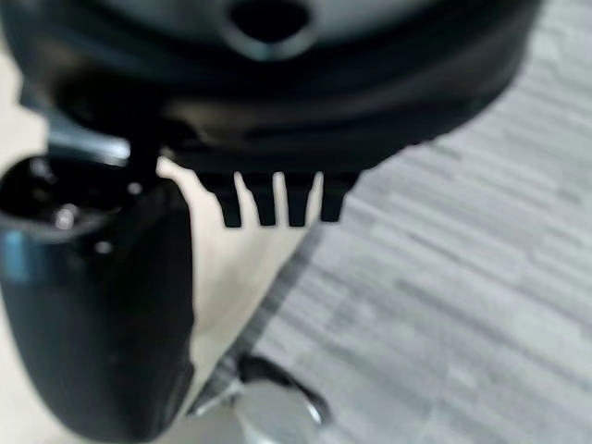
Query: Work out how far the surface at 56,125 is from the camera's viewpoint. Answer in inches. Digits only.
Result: 2.4
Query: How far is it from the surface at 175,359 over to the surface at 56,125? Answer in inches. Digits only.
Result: 2.8
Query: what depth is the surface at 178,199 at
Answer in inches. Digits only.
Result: 2.9
